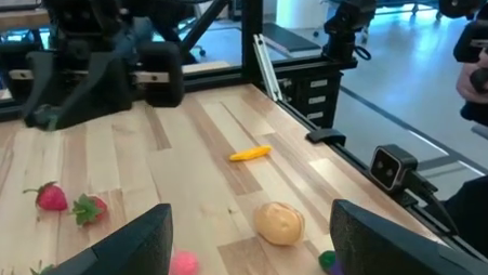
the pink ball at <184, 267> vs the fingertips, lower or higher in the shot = lower
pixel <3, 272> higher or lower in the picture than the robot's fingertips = lower
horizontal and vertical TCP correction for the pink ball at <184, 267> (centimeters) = 4.3 left / 16.0 down
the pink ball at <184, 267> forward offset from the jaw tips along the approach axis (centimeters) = 18.3
